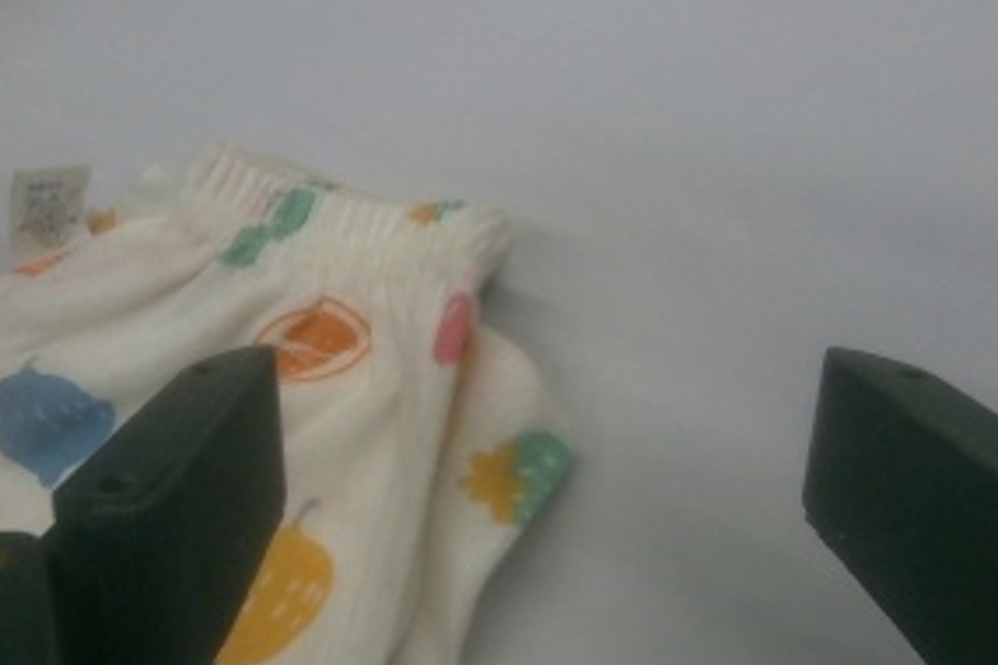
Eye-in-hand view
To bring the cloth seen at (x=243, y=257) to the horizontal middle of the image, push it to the right.
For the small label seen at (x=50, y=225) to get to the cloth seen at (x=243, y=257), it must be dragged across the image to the right.
